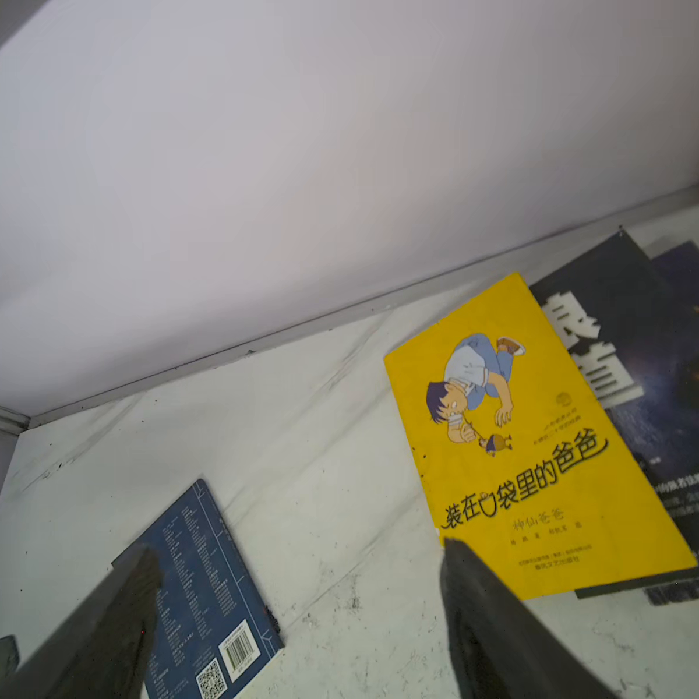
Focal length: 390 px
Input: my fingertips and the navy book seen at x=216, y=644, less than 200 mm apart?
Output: Nope.
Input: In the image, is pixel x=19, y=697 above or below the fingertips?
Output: Below.
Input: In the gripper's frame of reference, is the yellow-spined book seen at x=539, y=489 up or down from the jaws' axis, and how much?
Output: 126 mm down.
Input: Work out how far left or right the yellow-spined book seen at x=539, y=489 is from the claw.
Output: 176 mm to the right.
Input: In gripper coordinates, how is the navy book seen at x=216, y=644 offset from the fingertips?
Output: 69 mm to the left, then 315 mm down, then 145 mm forward.
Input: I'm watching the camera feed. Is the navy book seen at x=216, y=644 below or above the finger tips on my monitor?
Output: Below.
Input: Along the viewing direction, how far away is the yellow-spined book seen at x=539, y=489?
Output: 278 mm.
